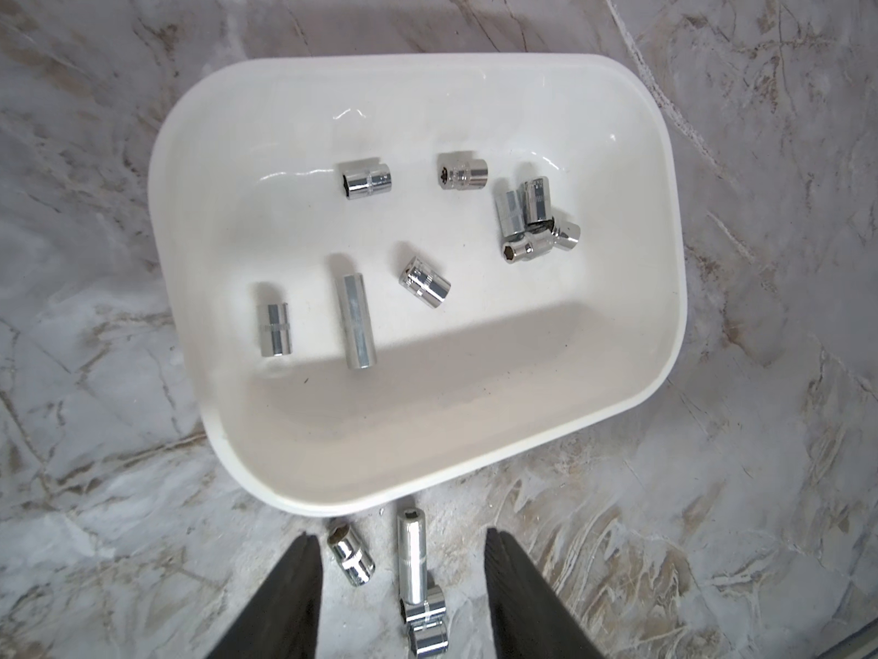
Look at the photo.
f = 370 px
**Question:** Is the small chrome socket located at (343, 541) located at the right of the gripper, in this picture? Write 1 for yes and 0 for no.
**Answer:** 0

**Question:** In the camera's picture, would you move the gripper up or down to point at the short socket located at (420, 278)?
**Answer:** Up.

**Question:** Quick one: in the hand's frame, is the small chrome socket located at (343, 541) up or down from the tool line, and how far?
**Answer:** Down 9.4 centimeters.

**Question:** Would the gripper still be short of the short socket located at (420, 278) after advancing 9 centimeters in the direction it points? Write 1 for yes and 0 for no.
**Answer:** 1

